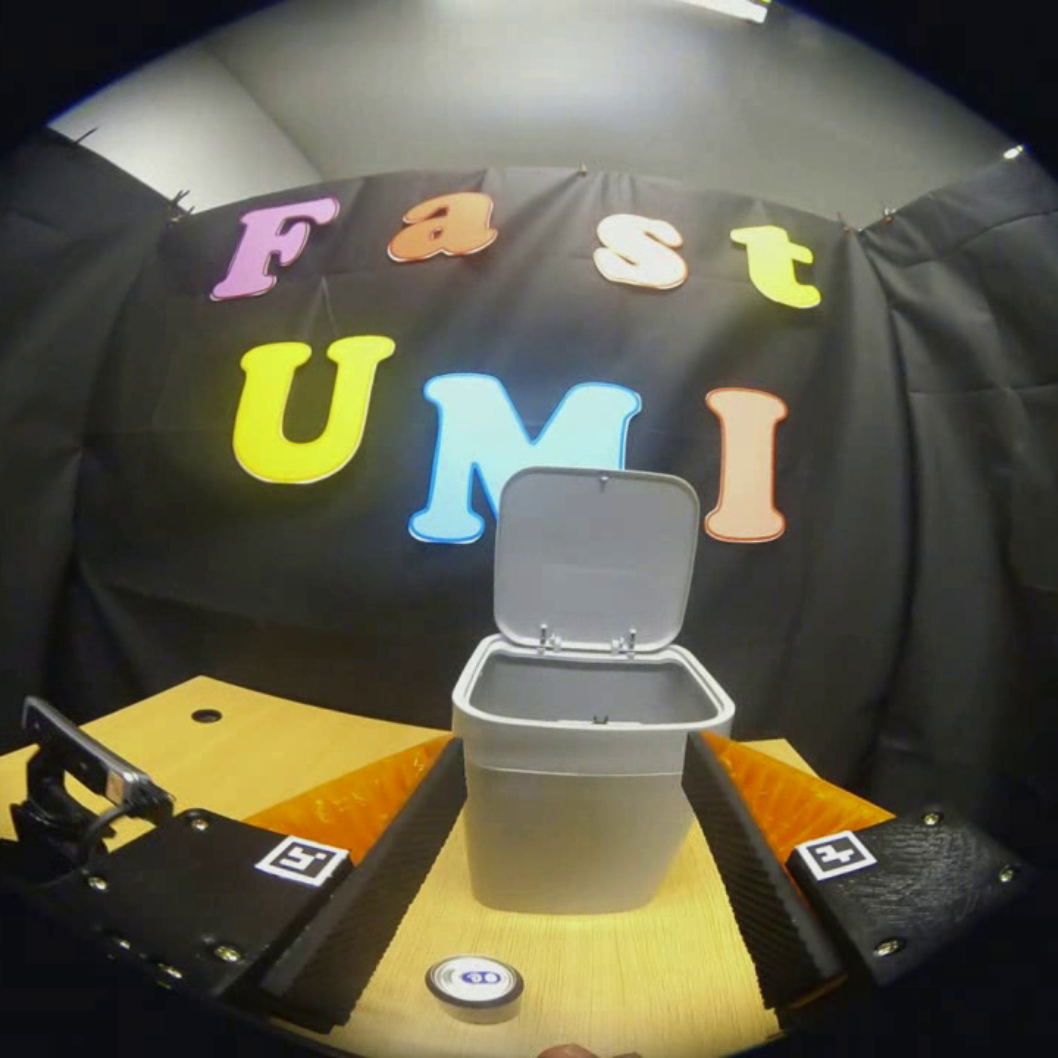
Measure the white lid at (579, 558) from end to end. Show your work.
Actual size ≈ 19.0 cm
Opposite edges: (495, 555), (693, 564)
Size in pixels = sqrt((693 - 495)^2 + (564 - 555)^2) = 198 px
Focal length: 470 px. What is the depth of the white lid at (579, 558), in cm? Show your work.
Distance = focal length * actual size / size in pixels = 470 * 19.0 / 198 = 45.1 cm
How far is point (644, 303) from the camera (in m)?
0.734
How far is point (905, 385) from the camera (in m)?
0.774
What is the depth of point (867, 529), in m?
0.788
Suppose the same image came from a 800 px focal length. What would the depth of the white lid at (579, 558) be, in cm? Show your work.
Distance = focal length * actual size / size in pixels = 800 * 19.0 / 198 = 76.8 cm
